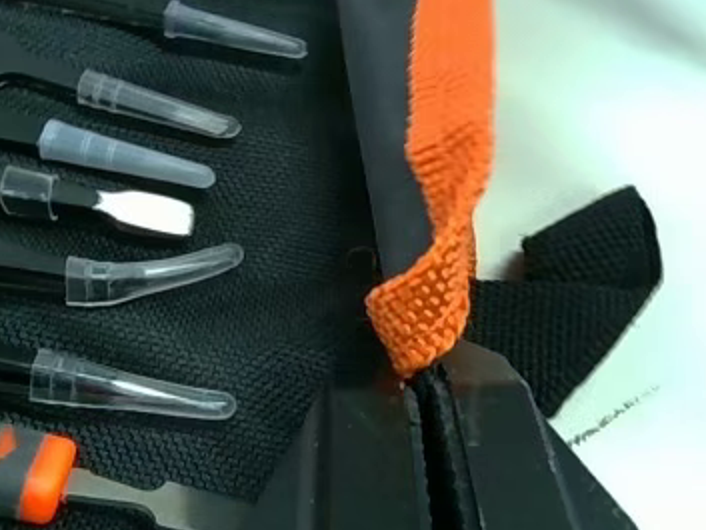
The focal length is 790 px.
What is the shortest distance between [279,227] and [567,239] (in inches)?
1.76

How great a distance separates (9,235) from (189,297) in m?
0.026

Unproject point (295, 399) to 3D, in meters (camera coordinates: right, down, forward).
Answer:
(-0.007, 0.017, 0.099)

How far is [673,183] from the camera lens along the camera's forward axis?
0.147 meters

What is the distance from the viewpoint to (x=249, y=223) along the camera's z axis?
0.117 meters

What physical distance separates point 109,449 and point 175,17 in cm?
7.9

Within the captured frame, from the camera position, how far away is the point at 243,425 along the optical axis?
0.096 m

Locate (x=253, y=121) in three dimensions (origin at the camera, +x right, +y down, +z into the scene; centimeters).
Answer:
(-1.6, -2.4, 12.8)

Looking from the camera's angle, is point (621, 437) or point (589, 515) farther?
point (621, 437)

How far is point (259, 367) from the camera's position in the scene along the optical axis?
0.333ft

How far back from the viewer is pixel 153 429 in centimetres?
9.4

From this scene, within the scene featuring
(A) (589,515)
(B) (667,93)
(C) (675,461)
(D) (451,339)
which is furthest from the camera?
(B) (667,93)

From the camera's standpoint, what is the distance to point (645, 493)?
108mm

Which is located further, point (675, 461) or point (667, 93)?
point (667, 93)

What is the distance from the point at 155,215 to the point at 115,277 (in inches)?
0.54

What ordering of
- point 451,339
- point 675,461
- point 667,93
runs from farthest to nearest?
point 667,93
point 675,461
point 451,339

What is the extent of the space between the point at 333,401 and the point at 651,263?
58 millimetres

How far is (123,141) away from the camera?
0.394 feet

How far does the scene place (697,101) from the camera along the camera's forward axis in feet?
0.534

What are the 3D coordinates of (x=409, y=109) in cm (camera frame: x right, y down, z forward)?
(0.7, -2.1, 10.4)

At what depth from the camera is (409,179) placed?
101 millimetres
